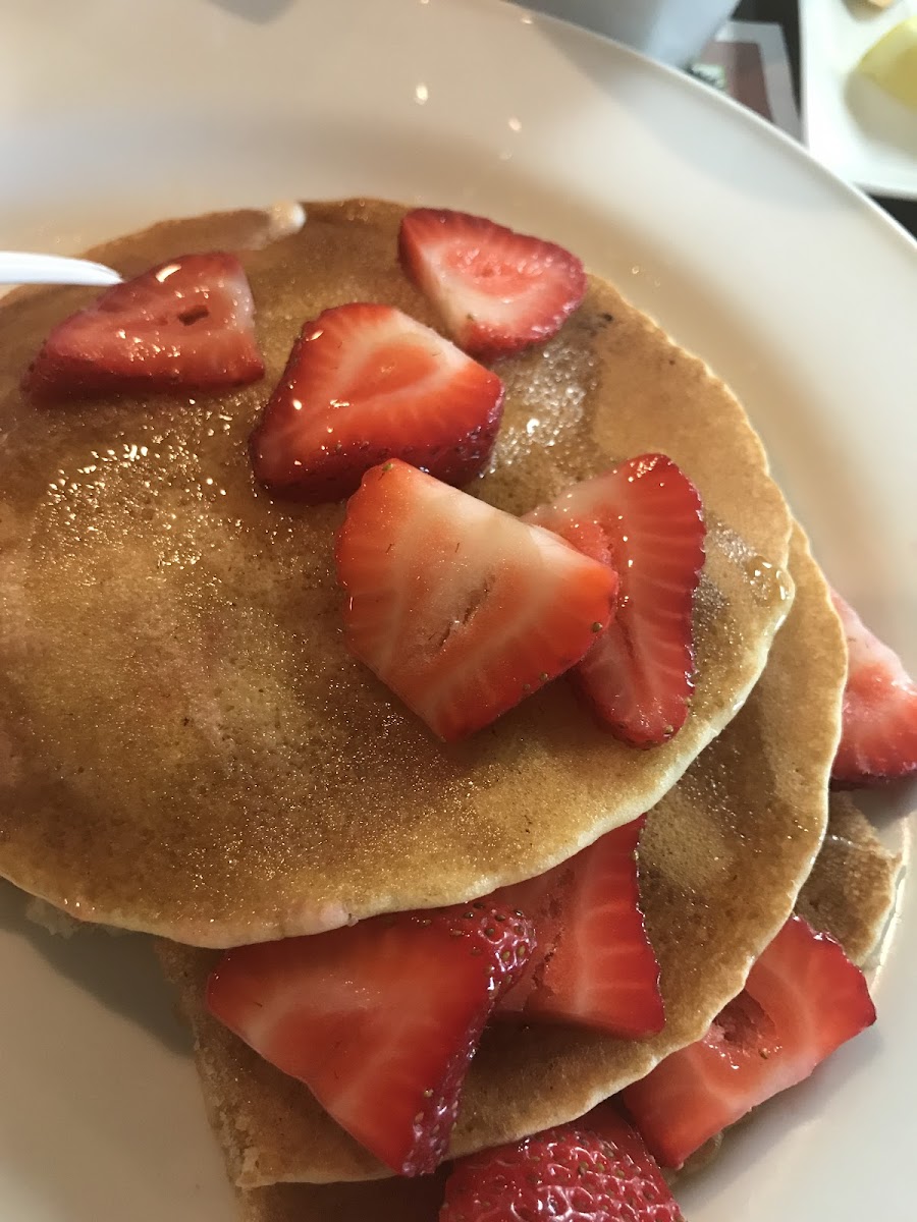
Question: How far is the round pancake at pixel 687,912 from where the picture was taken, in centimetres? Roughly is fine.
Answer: 21 cm.

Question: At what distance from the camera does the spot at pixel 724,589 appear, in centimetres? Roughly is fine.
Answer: 22 cm.

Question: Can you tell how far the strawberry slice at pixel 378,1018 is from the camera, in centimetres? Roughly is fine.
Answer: 18 cm.

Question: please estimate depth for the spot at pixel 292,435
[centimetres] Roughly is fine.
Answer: 21 cm.

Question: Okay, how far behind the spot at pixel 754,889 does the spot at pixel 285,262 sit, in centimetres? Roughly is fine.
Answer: 3 cm.

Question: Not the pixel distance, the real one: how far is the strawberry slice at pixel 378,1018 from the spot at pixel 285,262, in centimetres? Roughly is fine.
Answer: 13 cm.

